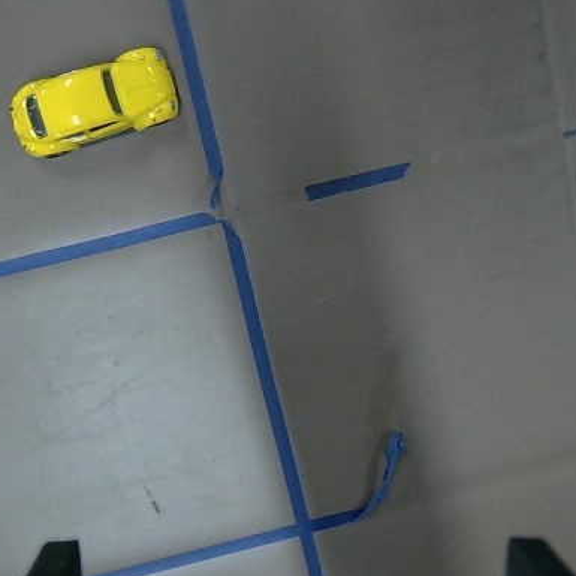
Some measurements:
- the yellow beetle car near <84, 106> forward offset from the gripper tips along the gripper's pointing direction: 11.0 in.
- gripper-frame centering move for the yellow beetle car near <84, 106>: 4.3 in to the left and 5.7 in up.
